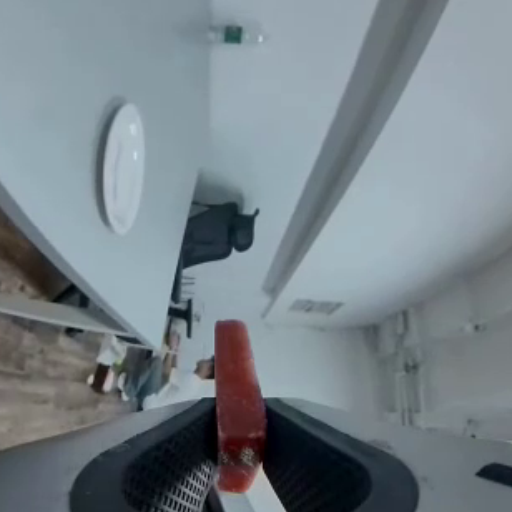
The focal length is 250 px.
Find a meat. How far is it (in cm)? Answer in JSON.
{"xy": [238, 396], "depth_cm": 9.9}
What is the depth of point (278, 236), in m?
1.84
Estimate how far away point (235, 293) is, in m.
2.85
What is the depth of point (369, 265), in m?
1.79
